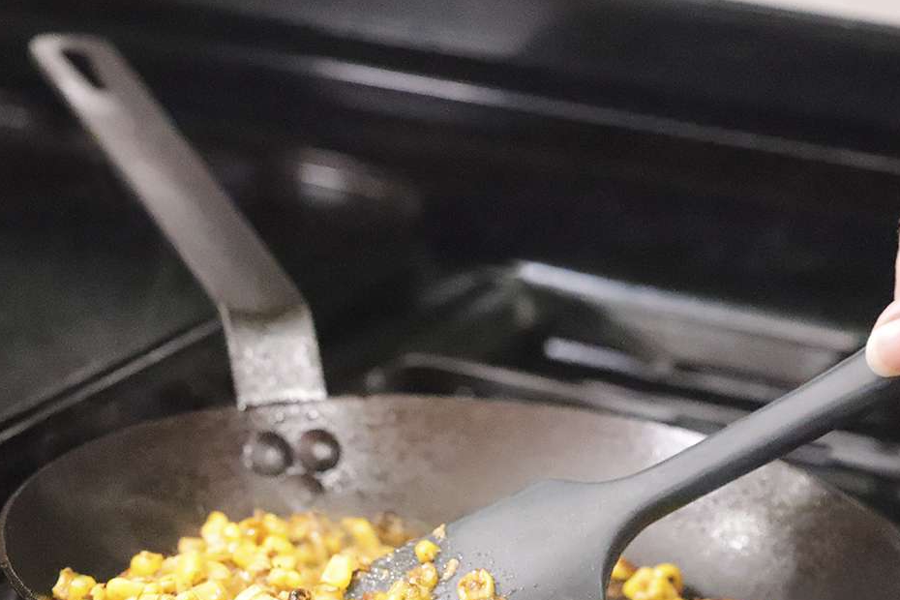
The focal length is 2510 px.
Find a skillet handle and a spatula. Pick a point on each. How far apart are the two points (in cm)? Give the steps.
Skillet handle: at (193, 221), depth ≈ 80.7 cm
Spatula: at (604, 517), depth ≈ 69.4 cm
Offset across the image ≈ 15.2 cm
Depth offset = 80.7 − 69.4 = 11.3 cm
Distance = √(offset across the image² + depth offset²) = √(15.2² + 11.3²) = 18.9 cm
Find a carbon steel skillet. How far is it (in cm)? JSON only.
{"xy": [424, 485], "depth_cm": 79.4}
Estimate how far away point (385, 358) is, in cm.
86.6
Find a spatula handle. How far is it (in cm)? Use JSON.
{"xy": [779, 434], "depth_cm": 67.2}
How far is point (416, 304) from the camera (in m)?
0.921
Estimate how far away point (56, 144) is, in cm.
103.0
